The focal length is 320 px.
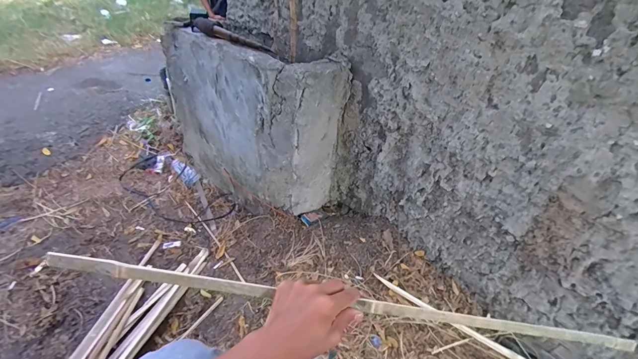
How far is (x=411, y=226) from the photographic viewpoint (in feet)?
3.516

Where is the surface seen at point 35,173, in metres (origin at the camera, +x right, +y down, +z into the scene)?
(-1.181, -0.024, 1.319)

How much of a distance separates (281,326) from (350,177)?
84.0cm

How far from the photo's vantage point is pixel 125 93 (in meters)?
1.913

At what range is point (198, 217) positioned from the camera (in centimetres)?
121.8

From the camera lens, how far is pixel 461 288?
100.7cm

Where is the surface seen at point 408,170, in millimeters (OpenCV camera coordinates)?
(279, -29, 984)

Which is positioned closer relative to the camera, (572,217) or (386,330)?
(572,217)

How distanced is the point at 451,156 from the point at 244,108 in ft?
2.040

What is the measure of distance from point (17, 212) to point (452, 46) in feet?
5.170

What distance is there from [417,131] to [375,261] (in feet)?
1.451

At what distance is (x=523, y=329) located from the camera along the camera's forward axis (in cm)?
44.8

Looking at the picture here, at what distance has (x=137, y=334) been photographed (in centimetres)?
88.3

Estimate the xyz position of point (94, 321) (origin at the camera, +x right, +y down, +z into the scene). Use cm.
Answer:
(-63.9, 40.3, 89.9)

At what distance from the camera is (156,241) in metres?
1.122

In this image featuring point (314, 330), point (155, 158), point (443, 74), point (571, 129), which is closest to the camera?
point (314, 330)

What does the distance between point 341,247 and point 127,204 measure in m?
0.863

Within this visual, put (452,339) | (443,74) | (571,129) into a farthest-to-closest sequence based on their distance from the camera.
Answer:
1. (452,339)
2. (443,74)
3. (571,129)

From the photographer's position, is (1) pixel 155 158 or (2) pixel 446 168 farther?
(1) pixel 155 158

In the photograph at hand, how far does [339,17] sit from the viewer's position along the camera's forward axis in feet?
3.113

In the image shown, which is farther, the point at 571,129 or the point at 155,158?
the point at 155,158

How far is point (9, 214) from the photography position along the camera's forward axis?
117.7 centimetres

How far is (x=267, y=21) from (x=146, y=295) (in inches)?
38.84
